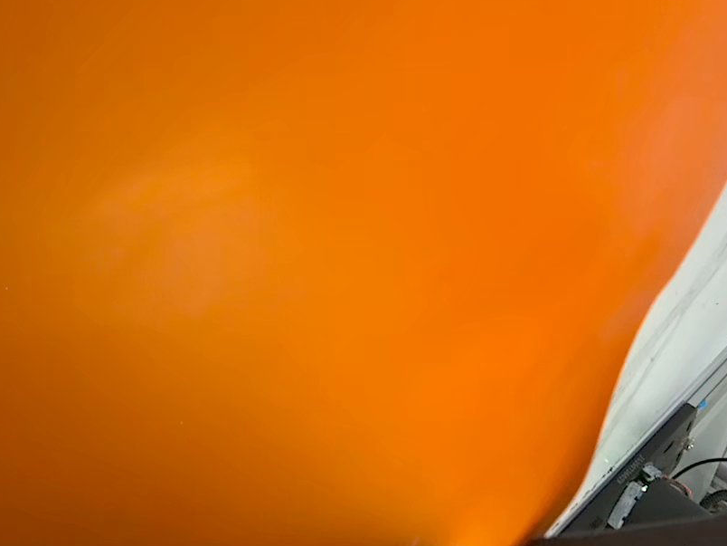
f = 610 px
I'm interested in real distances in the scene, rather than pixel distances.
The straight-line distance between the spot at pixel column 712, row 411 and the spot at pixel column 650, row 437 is 6.3 inches.
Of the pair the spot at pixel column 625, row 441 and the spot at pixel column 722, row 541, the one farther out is the spot at pixel column 625, row 441.
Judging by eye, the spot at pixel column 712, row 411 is 21.8 inches from the camera.
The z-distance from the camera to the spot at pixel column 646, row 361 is 14.3 inches.
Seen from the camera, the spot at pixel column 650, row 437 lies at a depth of 17.5 inches.
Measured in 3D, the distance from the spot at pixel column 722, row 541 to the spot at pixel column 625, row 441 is 13.0 inches.
